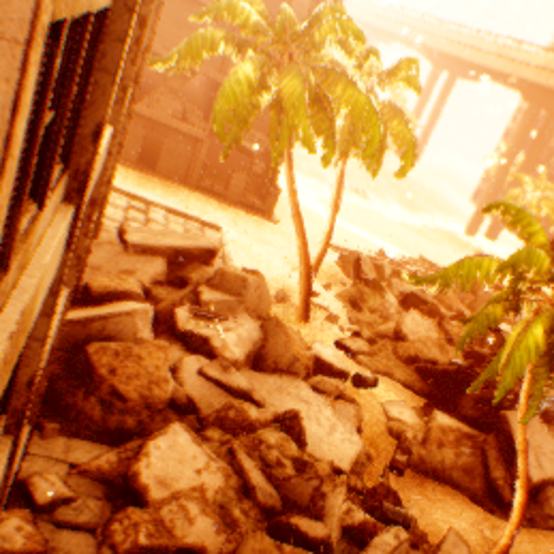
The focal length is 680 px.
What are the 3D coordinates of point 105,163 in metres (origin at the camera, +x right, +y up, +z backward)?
(-2.80, 1.77, -12.64)

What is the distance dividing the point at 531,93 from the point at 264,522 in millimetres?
74512

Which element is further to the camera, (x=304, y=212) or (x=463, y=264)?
(x=304, y=212)

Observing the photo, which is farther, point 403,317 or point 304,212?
point 304,212

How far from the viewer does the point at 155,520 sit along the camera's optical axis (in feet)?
40.9

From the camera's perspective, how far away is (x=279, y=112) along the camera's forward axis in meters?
25.4

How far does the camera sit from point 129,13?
724 cm

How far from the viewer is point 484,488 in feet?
64.4

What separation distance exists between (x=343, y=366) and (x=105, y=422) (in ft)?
32.2

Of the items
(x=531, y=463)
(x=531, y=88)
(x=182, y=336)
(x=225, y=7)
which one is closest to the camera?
(x=182, y=336)

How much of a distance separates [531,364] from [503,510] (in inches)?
240

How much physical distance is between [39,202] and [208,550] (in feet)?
28.3

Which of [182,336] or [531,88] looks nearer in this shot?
[182,336]

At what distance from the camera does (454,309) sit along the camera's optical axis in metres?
34.9

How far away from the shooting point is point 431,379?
987 inches

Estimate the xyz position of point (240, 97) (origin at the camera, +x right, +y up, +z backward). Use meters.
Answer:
(-1.01, 5.64, -24.42)

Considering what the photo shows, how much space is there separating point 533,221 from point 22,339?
13.1 meters

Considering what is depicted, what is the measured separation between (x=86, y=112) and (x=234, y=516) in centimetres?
862

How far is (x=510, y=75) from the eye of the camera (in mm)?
78015

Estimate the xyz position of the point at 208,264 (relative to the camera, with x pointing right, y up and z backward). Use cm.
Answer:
(-208, 22, -2309)

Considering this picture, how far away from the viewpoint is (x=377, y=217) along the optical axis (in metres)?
77.0

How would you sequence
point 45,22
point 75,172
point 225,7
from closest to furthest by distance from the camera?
1. point 45,22
2. point 75,172
3. point 225,7

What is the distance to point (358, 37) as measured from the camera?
80.2 feet
